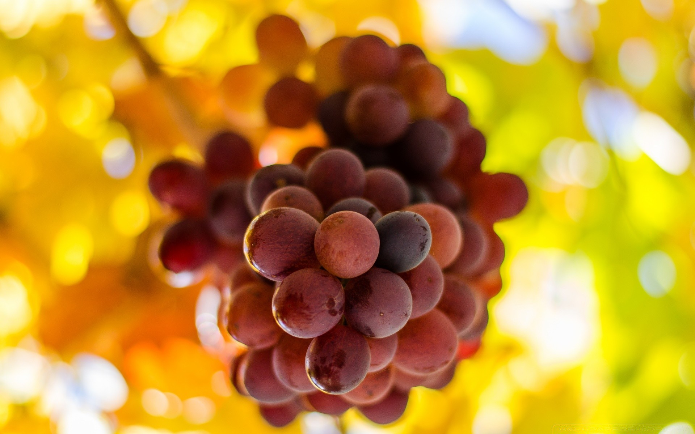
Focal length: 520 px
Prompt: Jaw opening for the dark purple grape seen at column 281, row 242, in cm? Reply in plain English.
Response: Close to 1.9 centimeters.

